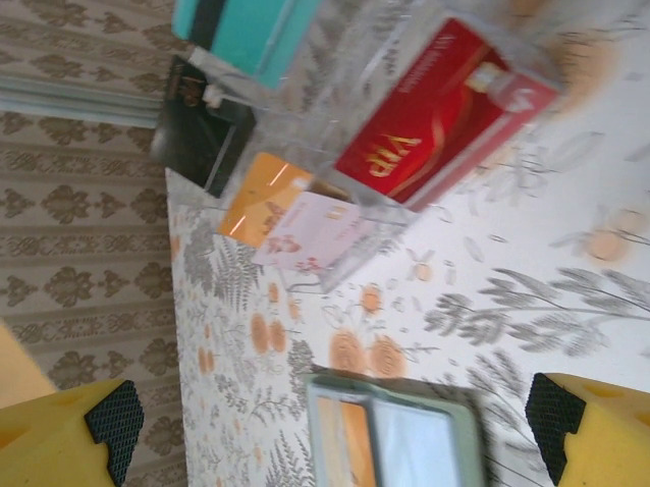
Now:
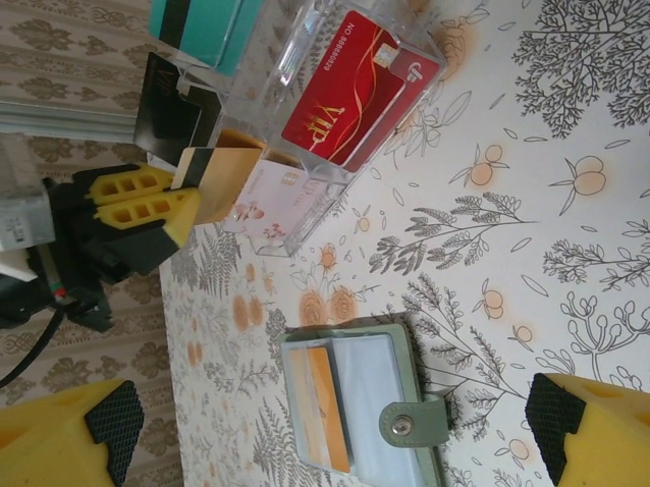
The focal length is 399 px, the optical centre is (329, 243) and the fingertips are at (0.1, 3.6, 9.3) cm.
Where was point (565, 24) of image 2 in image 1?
out of view
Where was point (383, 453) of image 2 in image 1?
out of view
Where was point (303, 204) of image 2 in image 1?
[347, 239]
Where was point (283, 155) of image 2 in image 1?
[332, 187]
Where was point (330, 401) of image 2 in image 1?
[365, 469]
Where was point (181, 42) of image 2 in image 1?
[214, 43]
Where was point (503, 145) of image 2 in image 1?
[646, 213]
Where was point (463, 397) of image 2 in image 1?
out of view
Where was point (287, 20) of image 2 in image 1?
[343, 16]
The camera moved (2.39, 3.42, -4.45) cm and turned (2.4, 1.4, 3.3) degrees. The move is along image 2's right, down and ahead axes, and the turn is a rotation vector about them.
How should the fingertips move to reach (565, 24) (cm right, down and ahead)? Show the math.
In image 1: out of view, so can't triangulate
Depth: about 15.6 cm
Right of the camera: about 9.4 cm
Down from the camera: about -8.7 cm
From the fingertips = (right, down, depth) - fingertips = (9.4, -8.7, 15.6) - (0.1, 3.6, 9.3) = (9.3, -12.3, 6.3) cm
Would closing now pinch that exact spot? no
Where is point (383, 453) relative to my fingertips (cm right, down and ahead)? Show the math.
In image 1: out of view, so can't triangulate
Depth: about 24.2 cm
Right of the camera: about 3.3 cm
Down from the camera: about 12.9 cm
From the fingertips = (right, down, depth) - fingertips = (3.3, 12.9, 24.2) - (0.1, 3.6, 9.3) = (3.2, 9.3, 14.9) cm
Would closing now pinch that exact spot? no
